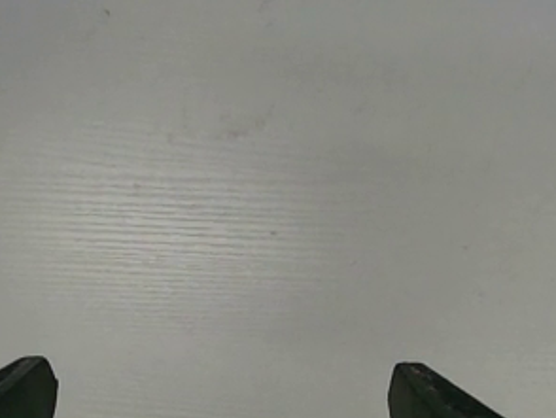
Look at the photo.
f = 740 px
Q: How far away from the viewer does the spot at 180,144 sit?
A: The spot at 180,144 sits about 0.395 metres away.
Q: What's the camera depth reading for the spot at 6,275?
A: 0.367 metres.
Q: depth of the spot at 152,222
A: Roughly 0.381 metres from the viewpoint.
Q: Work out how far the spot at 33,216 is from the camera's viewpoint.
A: Depth: 0.377 metres.
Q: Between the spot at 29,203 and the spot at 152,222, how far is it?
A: Approximately 0.064 metres.
